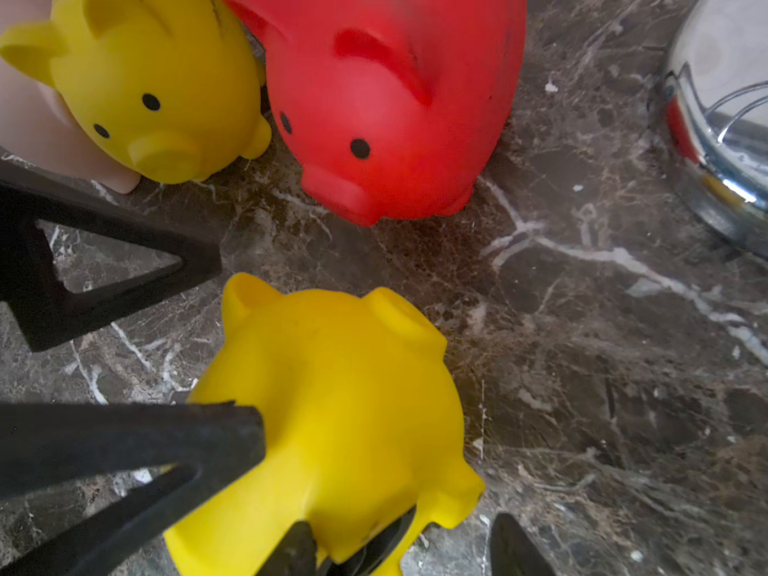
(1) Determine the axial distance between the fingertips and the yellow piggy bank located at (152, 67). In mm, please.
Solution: Around 149 millimeters.
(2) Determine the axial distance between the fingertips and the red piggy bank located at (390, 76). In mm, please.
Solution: Around 77 millimeters.
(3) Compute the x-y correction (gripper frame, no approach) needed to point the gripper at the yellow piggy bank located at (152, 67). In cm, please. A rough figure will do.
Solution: Left by 12 centimeters, then up by 11 centimeters.
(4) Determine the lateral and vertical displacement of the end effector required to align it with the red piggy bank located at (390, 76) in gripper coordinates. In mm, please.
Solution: Left by 5 millimeters, then up by 102 millimeters.
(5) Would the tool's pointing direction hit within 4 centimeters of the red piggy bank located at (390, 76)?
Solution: No.
